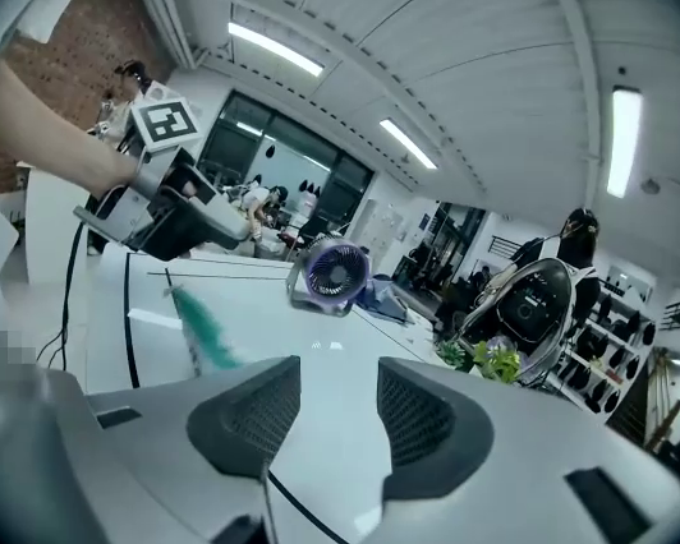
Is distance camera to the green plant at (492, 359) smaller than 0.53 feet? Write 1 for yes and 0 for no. 0
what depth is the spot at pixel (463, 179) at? 10 feet.
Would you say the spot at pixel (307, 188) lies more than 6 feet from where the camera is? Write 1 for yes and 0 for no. 1
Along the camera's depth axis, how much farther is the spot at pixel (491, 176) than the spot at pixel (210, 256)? 7 feet.
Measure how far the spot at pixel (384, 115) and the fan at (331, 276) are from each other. 11 feet.
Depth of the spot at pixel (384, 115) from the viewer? 8 feet.
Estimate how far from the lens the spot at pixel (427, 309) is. 12 feet.
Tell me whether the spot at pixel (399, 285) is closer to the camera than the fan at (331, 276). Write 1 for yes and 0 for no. 0
